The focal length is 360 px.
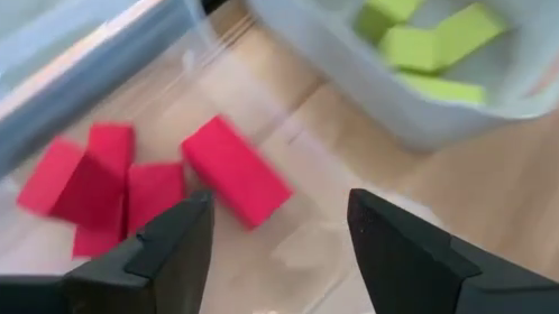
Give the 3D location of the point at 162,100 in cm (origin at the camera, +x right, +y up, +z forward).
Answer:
(-7.8, 3.7, 23.4)

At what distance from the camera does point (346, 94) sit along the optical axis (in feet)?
0.822

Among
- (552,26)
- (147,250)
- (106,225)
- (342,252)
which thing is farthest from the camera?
(552,26)

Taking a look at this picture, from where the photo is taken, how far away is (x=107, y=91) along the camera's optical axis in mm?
226

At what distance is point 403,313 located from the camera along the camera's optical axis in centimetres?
8.1

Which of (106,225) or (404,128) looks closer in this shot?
(106,225)

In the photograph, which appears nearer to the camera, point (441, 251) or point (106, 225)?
point (441, 251)

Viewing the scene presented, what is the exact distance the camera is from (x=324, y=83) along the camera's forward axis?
0.255m

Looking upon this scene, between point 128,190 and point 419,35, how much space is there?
0.666 ft

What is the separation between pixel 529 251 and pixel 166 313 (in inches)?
9.90

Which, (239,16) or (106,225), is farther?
(239,16)

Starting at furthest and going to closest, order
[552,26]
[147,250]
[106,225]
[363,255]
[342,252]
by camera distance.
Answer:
[552,26] > [342,252] > [106,225] > [363,255] > [147,250]

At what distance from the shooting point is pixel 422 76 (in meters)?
0.232

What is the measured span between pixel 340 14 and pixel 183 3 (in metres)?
0.129

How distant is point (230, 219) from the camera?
218 millimetres

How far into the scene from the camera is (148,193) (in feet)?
0.643

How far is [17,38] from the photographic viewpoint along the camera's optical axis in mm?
153

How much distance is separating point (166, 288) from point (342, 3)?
0.861ft

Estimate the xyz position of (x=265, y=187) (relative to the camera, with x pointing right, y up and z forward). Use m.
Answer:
(-0.008, -0.016, 0.194)

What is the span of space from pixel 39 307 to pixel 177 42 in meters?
0.237

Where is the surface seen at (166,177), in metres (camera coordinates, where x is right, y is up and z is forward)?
(-0.063, -0.012, 0.200)

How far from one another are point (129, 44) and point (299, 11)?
10.3 cm

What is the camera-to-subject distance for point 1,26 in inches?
45.47
